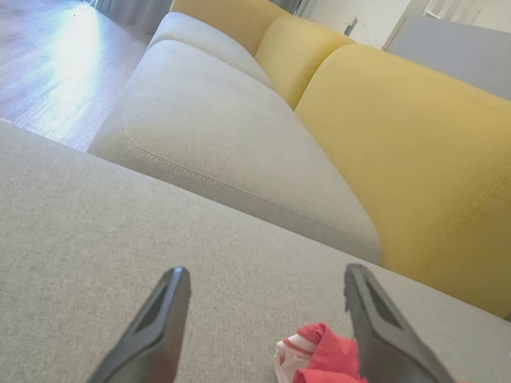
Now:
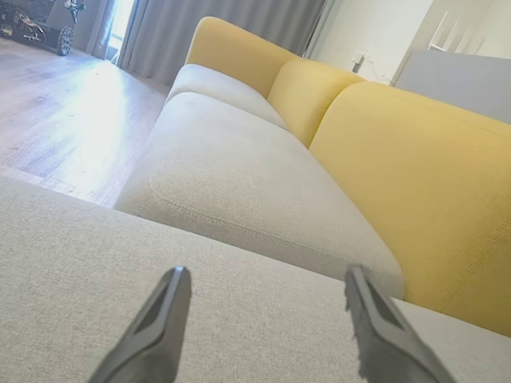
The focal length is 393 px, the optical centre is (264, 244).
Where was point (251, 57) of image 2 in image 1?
[240, 10]
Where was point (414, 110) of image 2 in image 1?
[405, 76]
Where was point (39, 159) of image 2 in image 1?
[7, 100]
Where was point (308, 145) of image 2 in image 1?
[294, 106]
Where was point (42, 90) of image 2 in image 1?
[13, 27]
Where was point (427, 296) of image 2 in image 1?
[403, 264]
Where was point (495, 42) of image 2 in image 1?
[491, 14]
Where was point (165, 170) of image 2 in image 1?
[142, 116]
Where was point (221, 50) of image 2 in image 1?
[208, 0]
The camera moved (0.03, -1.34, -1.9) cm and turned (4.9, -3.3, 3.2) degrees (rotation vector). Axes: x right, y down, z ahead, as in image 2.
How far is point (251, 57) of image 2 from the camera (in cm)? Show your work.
Same point in image 1: (240, 10)
Lens distortion: small
Without the rotation = (240, 10) rotated by (-4.9, 3.3, -3.2) degrees = (252, 55)
Shift in y = 55 - 57 = -2 px, too small to triangulate
Estimated depth ≈ 266.4 cm
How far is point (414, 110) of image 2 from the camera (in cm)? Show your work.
Same point in image 1: (405, 76)
Lens distortion: small
Without the rotation = (405, 76) rotated by (-4.9, 3.3, -3.2) degrees = (417, 103)
Shift in y = 103 - 110 = -7 px, too small to triangulate
Estimated depth ≈ 106.5 cm
